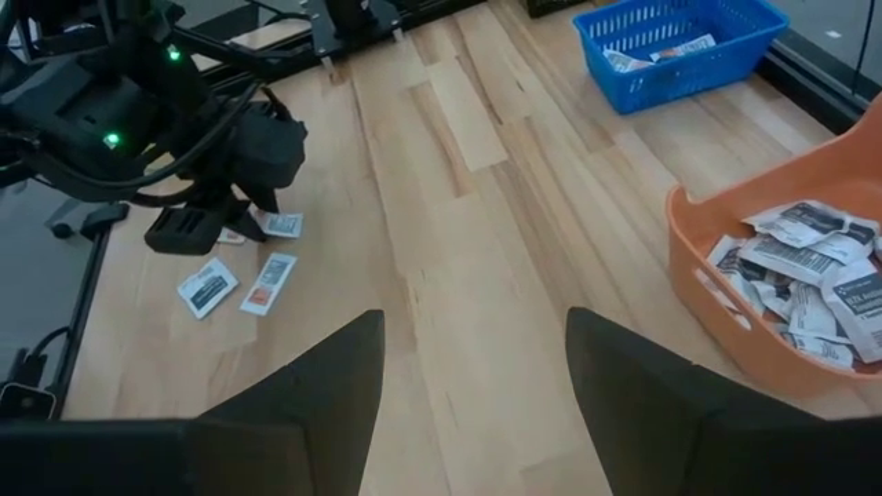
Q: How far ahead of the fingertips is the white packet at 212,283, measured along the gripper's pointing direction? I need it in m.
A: 0.309 meters
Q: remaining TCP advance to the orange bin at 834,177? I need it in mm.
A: 233 millimeters
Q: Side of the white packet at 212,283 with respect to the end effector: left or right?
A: left
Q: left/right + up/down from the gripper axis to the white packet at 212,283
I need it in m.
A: left: 0.236 meters and down: 0.131 meters
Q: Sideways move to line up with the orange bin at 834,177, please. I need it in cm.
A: right: 28.6 centimeters
